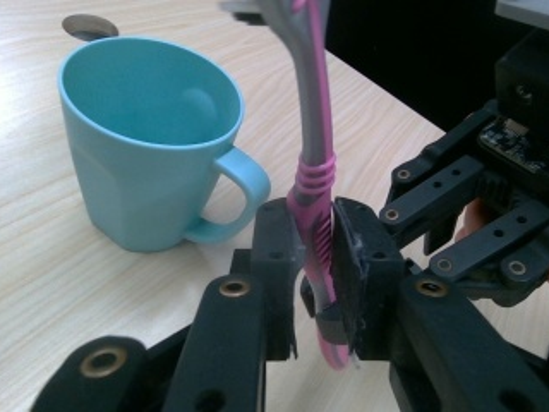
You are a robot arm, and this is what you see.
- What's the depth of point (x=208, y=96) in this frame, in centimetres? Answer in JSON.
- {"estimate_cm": 22.3}
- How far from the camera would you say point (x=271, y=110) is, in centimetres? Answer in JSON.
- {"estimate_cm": 37.9}
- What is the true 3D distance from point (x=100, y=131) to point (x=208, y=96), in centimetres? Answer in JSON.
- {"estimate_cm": 8.3}
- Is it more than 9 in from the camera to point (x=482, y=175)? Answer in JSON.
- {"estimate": false}
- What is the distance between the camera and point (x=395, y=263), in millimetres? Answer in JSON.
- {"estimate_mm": 70}
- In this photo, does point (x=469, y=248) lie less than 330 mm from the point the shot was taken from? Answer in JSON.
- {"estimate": true}
